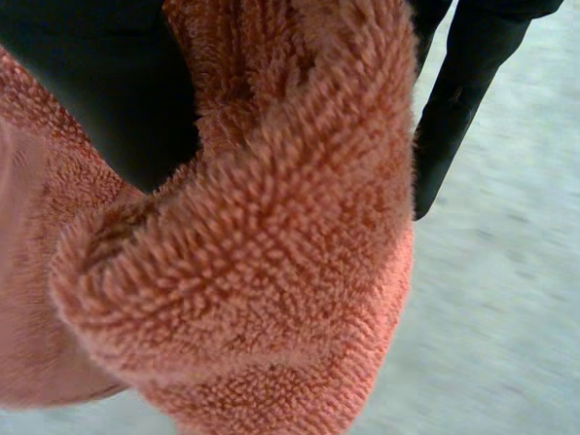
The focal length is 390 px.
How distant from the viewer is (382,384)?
0.462 metres

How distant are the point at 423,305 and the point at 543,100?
374mm

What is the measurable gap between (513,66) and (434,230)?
30.9 centimetres

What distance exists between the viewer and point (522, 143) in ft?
1.833

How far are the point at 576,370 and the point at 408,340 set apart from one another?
208mm

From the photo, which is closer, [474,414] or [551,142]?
[474,414]

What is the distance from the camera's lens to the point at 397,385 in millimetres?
463

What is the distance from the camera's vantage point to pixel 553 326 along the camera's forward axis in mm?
485

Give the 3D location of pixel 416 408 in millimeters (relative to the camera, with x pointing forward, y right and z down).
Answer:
(456, 150, 226)

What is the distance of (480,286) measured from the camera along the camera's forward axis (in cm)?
49.8

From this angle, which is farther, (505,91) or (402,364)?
(505,91)

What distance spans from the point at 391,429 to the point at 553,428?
0.623ft

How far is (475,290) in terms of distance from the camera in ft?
1.629

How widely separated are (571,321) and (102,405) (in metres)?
0.589

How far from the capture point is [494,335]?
0.481m

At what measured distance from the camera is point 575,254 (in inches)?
20.16

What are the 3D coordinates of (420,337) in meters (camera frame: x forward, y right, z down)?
(0.480, 0.163, 0.149)

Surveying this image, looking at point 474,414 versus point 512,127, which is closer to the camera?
point 474,414

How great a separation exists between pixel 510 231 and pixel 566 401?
21.3cm

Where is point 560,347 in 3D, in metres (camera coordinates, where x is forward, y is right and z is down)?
(0.478, 0.337, 0.163)

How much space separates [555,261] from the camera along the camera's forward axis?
0.509m
